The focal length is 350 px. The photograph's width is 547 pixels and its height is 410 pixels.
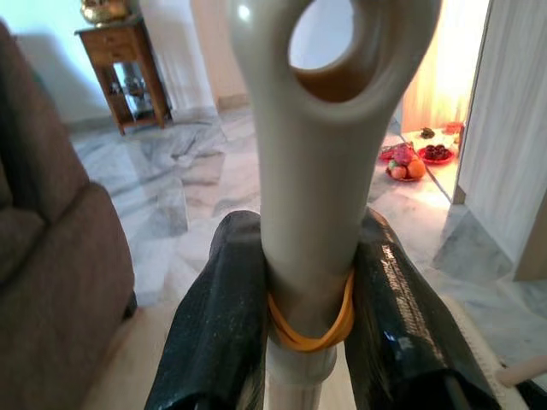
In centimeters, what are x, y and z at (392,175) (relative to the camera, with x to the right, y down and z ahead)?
(47.9, -12.0, 143.9)

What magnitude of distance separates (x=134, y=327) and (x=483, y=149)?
46.04 inches

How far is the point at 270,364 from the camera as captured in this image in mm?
93

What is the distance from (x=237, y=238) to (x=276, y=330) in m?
0.02

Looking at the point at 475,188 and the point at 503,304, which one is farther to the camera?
the point at 475,188

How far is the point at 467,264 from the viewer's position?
103.6cm

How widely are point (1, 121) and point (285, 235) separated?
0.92 metres

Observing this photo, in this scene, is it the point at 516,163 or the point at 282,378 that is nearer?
the point at 282,378

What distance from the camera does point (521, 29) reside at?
2.729ft

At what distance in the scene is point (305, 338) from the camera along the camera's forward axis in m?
0.08

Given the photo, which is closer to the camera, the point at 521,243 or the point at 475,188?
the point at 521,243

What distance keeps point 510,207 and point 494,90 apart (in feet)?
1.07

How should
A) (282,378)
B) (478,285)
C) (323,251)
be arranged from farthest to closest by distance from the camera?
(478,285), (282,378), (323,251)

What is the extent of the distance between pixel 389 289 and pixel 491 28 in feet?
3.79

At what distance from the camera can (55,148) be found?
2.668ft

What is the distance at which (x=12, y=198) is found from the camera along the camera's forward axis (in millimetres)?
758

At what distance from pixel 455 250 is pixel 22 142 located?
1.20 metres

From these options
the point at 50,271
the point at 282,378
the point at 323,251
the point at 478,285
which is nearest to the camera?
the point at 323,251

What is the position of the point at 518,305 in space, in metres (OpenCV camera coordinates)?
(0.624, 0.261, 0.897)

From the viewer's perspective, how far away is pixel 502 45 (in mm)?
905

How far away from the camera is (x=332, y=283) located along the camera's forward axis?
0.235ft

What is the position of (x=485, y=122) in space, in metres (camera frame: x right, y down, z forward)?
(0.614, -0.241, 1.018)

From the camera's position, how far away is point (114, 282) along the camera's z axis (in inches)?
35.31
